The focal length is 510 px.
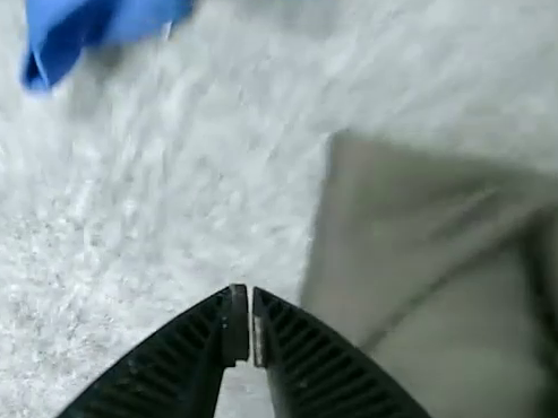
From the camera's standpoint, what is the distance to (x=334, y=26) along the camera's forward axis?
0.536 feet

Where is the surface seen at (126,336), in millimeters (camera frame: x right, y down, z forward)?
(-59, 49, 196)

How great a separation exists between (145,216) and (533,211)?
0.445 ft

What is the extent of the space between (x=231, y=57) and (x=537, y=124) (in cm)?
10.4

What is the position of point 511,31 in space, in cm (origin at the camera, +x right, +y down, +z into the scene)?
(7.3, -5.6, 16.5)

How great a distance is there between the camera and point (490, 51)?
0.548ft

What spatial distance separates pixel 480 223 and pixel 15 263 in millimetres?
168

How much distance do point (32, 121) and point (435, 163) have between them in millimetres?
136

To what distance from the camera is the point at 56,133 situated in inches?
6.74

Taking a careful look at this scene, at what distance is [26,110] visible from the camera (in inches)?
6.63

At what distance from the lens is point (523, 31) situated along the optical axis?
16.5 centimetres

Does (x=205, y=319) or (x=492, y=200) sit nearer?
(x=205, y=319)

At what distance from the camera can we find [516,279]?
7.37 inches

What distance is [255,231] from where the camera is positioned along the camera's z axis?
0.18 meters

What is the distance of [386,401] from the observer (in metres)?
0.09

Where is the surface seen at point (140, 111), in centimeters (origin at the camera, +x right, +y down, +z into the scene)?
(-4.6, -3.2, 17.0)

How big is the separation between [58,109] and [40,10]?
39mm

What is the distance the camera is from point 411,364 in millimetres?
184

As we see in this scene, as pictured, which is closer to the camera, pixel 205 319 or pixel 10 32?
pixel 205 319

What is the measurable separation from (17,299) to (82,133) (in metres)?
0.07

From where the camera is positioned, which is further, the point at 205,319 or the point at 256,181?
the point at 256,181
